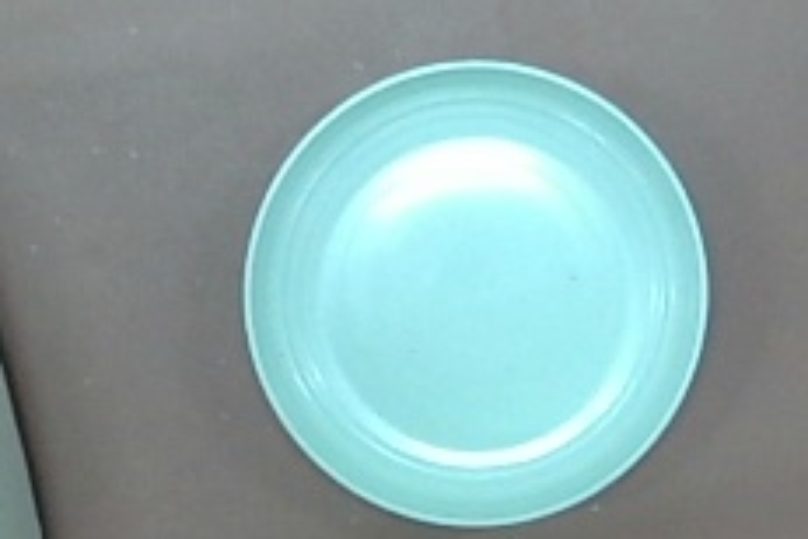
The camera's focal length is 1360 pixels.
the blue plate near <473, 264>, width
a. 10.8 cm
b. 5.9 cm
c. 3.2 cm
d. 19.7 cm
d
